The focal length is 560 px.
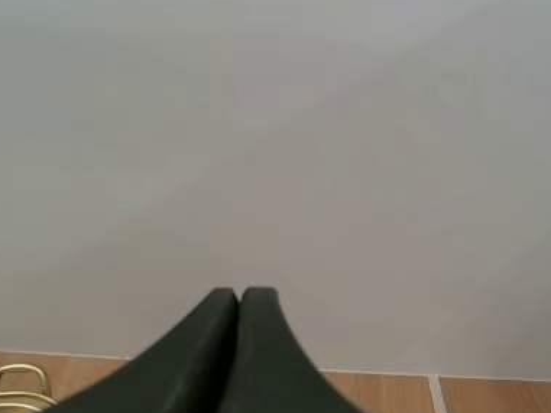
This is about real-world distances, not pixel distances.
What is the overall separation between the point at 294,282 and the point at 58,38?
12.44 inches

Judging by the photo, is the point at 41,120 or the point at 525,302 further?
the point at 525,302

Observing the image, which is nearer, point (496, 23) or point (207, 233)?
point (496, 23)

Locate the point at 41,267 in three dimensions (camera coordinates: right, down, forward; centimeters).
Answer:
(-23.9, 6.2, 59.2)

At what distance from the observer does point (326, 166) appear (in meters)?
0.503

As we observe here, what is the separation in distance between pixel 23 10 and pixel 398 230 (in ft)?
1.237

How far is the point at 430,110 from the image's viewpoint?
46.7 cm

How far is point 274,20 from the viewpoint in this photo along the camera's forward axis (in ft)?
1.422

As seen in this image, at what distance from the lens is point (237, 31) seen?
1.444 feet

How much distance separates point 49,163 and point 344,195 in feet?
0.893

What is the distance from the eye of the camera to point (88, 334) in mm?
641

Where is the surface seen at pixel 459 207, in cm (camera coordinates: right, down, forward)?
(17.2, 0.0, 51.7)

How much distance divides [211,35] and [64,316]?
0.361 metres

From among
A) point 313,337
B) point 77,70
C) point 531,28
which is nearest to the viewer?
point 531,28

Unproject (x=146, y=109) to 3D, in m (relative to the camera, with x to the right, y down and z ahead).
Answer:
(-0.111, -0.085, 0.484)

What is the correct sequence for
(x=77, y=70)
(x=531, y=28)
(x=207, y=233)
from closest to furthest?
(x=531, y=28) < (x=77, y=70) < (x=207, y=233)

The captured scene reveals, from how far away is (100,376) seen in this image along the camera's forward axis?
63.4cm

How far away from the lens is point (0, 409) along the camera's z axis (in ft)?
1.667

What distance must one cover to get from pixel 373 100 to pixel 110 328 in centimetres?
38.2

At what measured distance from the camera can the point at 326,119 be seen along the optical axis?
477 mm

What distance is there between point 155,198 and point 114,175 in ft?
0.139

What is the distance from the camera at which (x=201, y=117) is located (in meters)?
0.485

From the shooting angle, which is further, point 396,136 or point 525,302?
point 525,302
